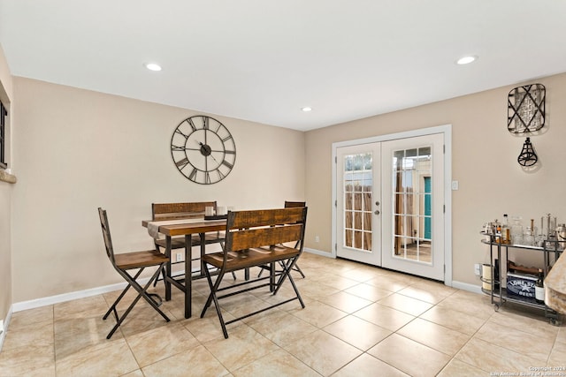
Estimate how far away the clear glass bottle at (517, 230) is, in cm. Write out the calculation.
Endpoints: (517, 216), (517, 244)
True size ≈ 28.3 cm
Size in the image = 244 - 216 = 28 px
Focal length ≈ 280 px
Depth = focal length * true size / size in the image = 280 * 28.3 / 28 = 283.0 cm
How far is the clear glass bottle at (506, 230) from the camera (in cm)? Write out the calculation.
Endpoints: (504, 213), (506, 244)
True size ≈ 29.4 cm
Size in the image = sqrt((506 - 504)^2 + (244 - 213)^2) = 31 px
Depth = focal length * true size / size in the image = 280 * 29.4 / 31 = 265.5 cm
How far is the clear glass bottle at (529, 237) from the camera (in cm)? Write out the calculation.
Endpoints: (528, 226), (529, 245)
True size ≈ 18.0 cm
Size in the image = sqrt((529 - 528)^2 + (245 - 226)^2) = 19 px
Depth = focal length * true size / size in the image = 280 * 18.0 / 19 = 265.3 cm
